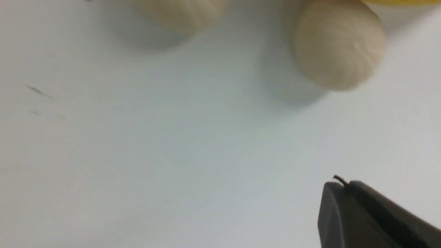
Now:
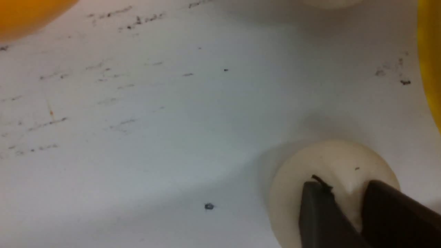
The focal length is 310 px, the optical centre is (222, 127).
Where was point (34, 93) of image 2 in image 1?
out of view
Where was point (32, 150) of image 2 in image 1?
out of view
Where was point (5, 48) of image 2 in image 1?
out of view
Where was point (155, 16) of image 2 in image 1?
out of view
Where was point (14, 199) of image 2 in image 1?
out of view
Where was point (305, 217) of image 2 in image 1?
on the gripper
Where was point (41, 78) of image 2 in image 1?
out of view
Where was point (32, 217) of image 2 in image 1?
out of view
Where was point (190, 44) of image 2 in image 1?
out of view
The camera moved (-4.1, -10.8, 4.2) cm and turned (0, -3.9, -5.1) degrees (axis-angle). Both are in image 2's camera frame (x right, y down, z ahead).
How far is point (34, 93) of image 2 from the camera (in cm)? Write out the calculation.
Match in image 1: out of view, so can't triangulate
Depth ≈ 13.3 cm
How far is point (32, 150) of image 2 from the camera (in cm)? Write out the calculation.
Match in image 1: out of view, so can't triangulate
Depth ≈ 13.8 cm
